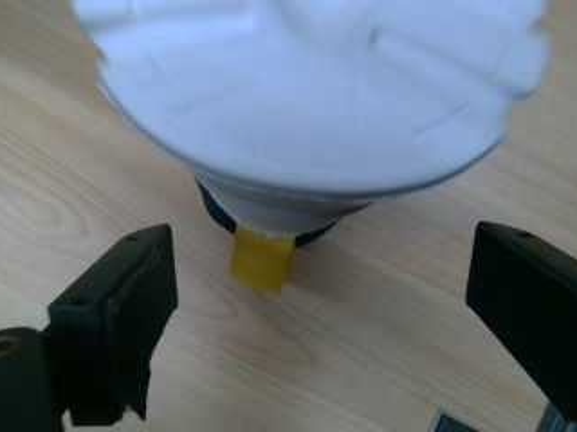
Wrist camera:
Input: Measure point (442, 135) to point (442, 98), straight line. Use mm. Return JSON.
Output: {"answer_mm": 7}
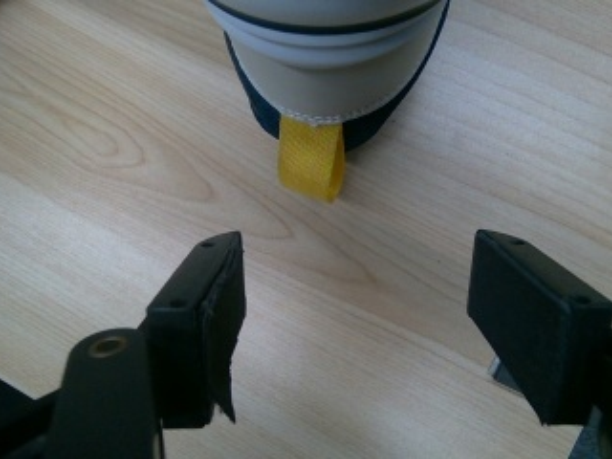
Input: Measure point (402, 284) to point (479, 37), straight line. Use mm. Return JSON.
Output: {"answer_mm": 112}
